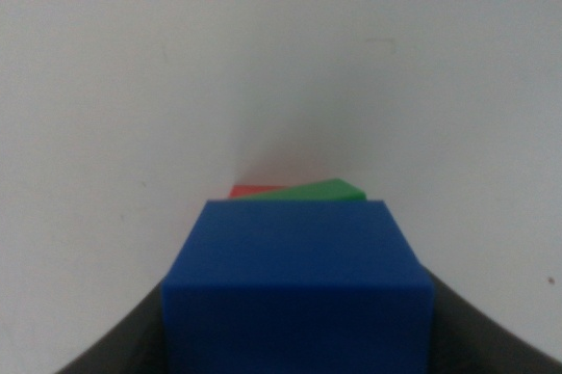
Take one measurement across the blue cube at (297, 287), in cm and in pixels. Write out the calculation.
Real size ≈ 5.7 cm
Endpoints: (161, 287), (432, 287)
Size in the image = 432 - 161 = 271 px
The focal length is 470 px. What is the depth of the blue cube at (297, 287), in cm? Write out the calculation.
Distance = focal length · real size / size in the image = 470 · 5.7 / 271 = 9.9 cm
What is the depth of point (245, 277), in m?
0.102
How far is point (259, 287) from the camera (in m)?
0.099
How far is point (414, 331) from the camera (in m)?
0.104
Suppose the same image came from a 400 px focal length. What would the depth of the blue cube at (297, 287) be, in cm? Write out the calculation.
Distance = focal length · real size / size in the image = 400 · 5.7 / 271 = 8.4 cm
